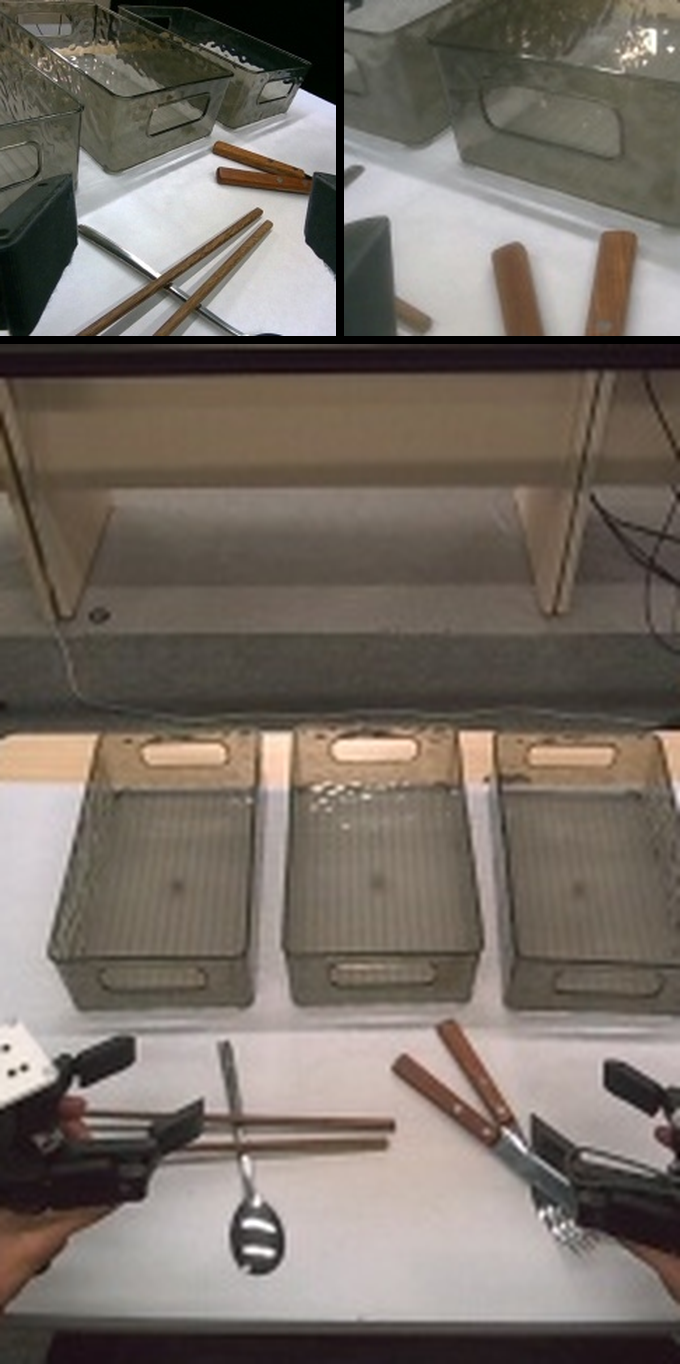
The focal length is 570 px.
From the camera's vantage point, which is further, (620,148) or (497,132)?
(497,132)

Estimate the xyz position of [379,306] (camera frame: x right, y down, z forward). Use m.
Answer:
(-0.022, 0.023, 0.094)

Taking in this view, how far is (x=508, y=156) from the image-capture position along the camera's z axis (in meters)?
0.318

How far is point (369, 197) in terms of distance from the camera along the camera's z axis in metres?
0.334

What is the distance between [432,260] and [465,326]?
49 mm

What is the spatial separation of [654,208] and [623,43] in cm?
23.1

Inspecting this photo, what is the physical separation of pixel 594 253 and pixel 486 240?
55 millimetres

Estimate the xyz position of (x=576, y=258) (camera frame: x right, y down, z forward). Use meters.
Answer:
(0.031, 0.043, 0.266)

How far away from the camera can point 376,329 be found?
93mm

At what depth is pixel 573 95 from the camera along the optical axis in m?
0.267

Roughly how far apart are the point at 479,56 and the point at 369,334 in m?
0.217

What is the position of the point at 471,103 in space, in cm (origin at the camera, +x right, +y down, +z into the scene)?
(-2.2, -3.4, 31.5)

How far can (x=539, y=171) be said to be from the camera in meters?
0.308

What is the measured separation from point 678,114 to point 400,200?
0.546ft

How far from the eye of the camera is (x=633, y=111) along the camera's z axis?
0.248 metres

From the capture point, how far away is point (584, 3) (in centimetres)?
45.0

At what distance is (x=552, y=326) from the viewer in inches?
9.19

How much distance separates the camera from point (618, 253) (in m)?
0.249

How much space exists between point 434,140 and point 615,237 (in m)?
0.164
